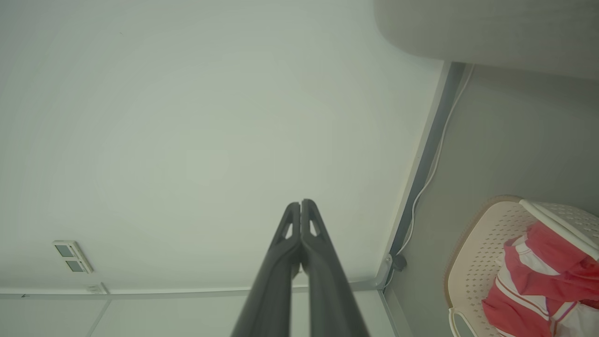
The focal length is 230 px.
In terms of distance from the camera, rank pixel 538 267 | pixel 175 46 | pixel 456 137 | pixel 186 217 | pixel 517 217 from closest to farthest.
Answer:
pixel 538 267
pixel 517 217
pixel 175 46
pixel 456 137
pixel 186 217

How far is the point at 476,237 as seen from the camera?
0.450 meters

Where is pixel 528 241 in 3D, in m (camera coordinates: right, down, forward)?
(0.369, 0.088, 0.350)

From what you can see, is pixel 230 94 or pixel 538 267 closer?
pixel 538 267

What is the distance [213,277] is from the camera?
994mm

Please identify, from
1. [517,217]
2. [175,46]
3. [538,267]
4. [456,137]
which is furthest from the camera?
[456,137]

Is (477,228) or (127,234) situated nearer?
(477,228)

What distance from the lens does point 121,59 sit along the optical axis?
55.8 cm

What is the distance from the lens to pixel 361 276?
3.584 feet

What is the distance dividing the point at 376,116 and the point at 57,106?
89.3cm

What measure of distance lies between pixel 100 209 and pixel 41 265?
0.445m

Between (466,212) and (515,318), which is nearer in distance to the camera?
(515,318)

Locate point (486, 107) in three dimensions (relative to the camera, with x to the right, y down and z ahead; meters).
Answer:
(0.479, -0.199, 0.566)

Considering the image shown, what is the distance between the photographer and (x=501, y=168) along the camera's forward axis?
0.527 meters

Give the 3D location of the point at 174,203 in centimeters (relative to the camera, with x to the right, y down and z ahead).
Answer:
(-42.1, 6.0, 79.1)

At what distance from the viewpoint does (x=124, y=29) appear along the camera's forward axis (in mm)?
526

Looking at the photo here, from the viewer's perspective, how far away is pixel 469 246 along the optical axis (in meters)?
0.464

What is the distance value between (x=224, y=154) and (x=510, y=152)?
740 millimetres

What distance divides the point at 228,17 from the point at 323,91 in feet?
0.951

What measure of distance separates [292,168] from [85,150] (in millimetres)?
621

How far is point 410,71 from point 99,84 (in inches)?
32.88

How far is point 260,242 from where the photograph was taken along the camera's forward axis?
916mm

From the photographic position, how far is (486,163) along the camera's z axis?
1.861 feet
